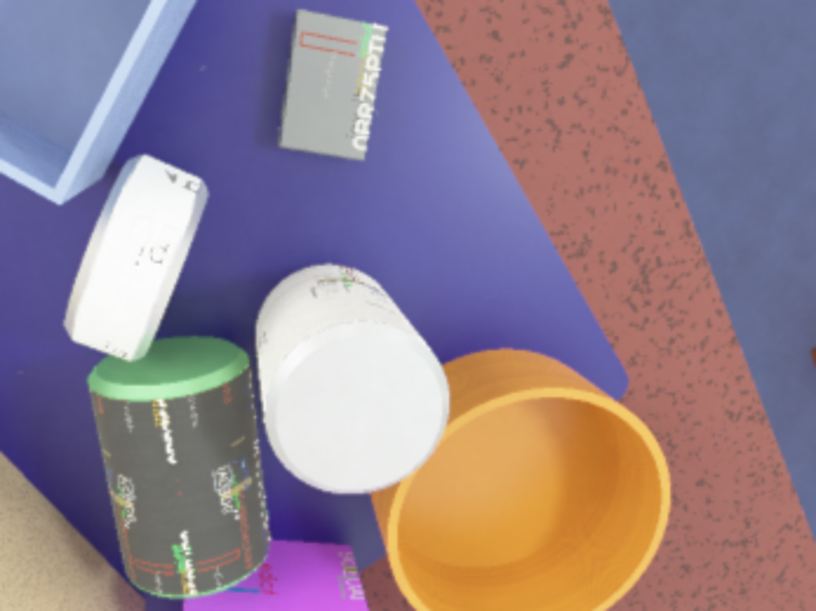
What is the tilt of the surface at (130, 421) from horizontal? About 26 degrees
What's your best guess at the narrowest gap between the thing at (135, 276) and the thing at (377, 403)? About 2 inches
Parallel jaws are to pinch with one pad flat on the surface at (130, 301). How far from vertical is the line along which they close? About 10 degrees
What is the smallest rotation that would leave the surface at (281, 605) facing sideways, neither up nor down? About 0 degrees
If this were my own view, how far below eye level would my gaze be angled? About 70 degrees
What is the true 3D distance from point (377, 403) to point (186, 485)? About 4 inches
